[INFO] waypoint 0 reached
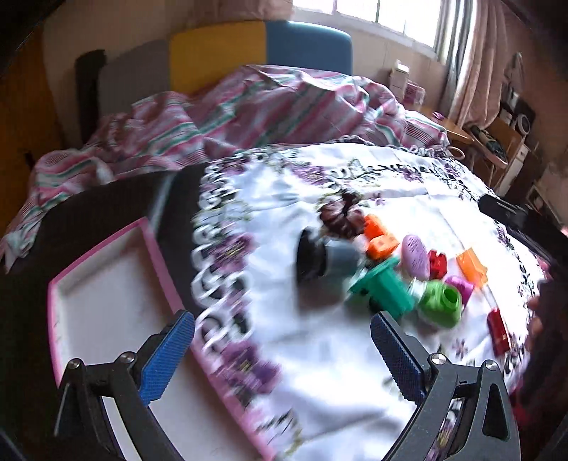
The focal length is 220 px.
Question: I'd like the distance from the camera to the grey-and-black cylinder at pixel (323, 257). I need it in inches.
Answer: 8 inches

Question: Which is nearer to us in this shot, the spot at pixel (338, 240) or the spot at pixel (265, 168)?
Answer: the spot at pixel (338, 240)

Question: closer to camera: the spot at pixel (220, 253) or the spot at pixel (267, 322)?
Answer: the spot at pixel (267, 322)

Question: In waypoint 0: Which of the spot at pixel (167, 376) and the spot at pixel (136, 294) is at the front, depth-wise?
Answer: the spot at pixel (167, 376)

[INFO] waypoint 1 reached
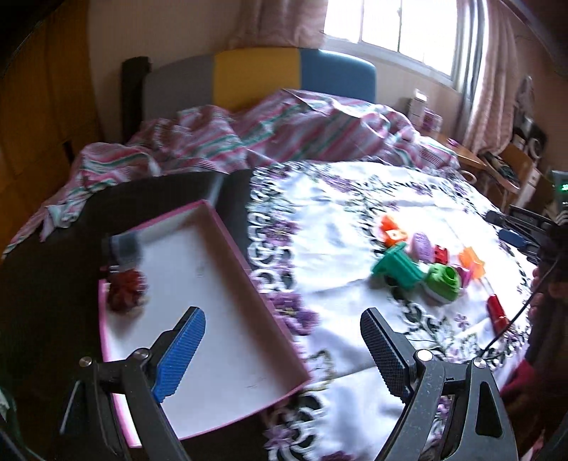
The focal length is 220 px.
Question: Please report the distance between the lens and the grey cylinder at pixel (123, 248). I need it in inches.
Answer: 10 inches

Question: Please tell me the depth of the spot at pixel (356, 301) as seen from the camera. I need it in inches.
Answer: 10 inches

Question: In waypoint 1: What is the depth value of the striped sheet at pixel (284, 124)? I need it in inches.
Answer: 25 inches

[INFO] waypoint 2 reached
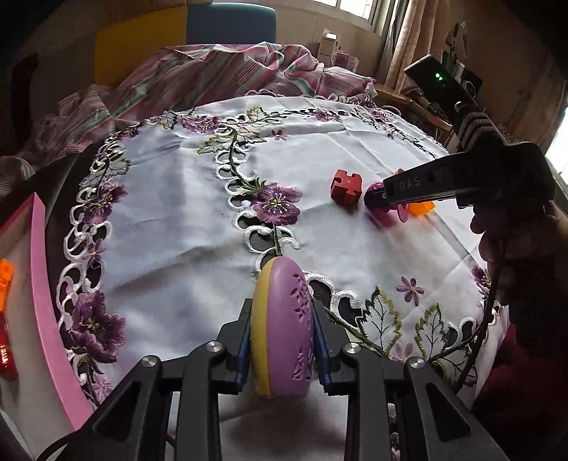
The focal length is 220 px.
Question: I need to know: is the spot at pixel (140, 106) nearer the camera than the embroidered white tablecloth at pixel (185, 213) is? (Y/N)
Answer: N

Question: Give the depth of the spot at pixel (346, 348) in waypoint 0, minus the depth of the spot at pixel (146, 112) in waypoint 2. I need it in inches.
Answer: -8 inches

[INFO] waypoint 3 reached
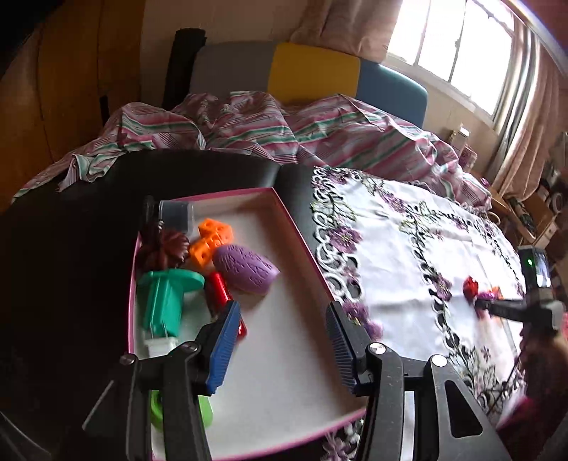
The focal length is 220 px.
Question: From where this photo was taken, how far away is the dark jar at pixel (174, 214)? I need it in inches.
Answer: 9 inches

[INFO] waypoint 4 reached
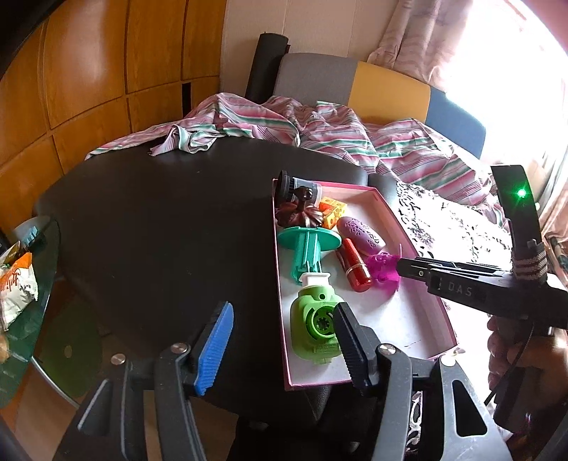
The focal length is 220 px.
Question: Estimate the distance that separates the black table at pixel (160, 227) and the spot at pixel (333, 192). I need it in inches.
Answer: 11 inches

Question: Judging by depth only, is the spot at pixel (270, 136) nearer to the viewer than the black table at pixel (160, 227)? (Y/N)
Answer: N

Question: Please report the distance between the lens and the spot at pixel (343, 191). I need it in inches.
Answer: 14 inches

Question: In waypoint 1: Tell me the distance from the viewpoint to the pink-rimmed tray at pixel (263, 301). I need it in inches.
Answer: 8 inches

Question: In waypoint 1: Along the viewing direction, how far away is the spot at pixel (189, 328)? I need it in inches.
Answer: 4 inches

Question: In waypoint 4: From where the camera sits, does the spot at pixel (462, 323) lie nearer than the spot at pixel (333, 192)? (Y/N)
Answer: Y

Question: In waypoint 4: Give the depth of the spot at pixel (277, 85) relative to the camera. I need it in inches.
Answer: 34 inches

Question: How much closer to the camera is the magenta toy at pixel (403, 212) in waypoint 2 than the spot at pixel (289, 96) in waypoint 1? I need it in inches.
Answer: 18 inches

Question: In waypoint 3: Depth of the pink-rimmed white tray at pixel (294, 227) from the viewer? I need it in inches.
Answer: 10 inches

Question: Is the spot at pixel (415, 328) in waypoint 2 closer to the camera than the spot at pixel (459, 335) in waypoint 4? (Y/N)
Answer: Y

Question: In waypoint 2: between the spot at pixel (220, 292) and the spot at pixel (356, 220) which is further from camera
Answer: the spot at pixel (356, 220)

